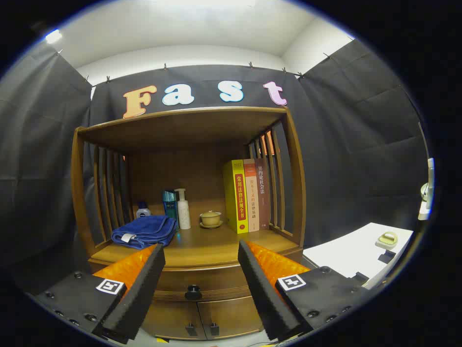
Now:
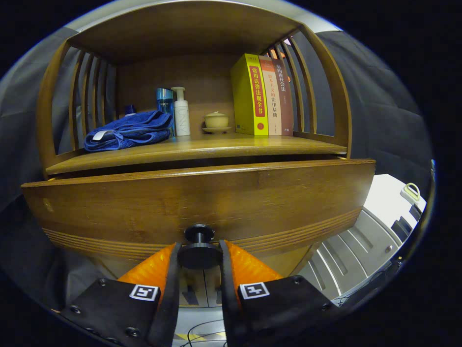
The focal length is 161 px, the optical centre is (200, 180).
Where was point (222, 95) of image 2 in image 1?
[216, 190]
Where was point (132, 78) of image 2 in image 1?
[142, 170]
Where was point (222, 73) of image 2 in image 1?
[215, 170]
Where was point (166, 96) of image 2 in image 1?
[171, 198]
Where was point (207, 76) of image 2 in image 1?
[203, 173]
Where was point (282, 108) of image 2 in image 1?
[260, 208]
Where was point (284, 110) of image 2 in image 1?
[261, 211]
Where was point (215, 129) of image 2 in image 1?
[209, 226]
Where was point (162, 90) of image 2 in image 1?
[167, 193]
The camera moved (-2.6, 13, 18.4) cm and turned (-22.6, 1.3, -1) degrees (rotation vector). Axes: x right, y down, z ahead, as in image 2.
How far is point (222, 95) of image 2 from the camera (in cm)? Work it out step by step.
Same point in image 1: (216, 190)
Lens distortion: too large to triangulate
Depth by eye ~ 49.9 cm
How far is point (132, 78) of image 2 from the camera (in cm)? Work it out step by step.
Same point in image 1: (142, 170)
Lens distortion: too large to triangulate
Depth by eye ~ 47.6 cm
